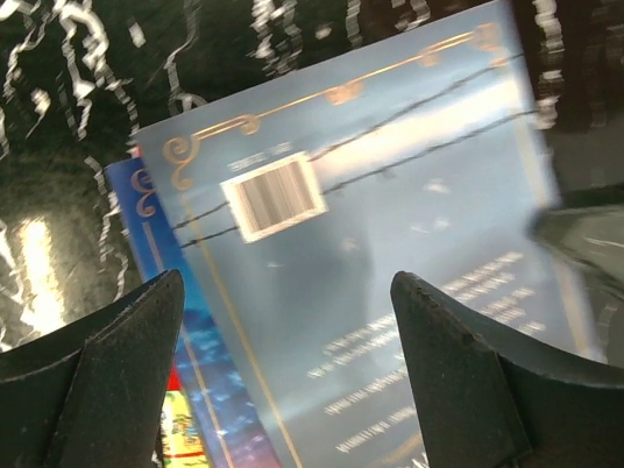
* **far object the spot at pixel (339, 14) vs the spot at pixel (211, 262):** The spot at pixel (339, 14).
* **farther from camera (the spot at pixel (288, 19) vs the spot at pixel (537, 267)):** The spot at pixel (288, 19).
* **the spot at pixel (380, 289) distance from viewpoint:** 16.9 cm.
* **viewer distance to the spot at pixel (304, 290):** 15.8 cm.
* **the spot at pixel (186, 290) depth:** 16.1 cm.
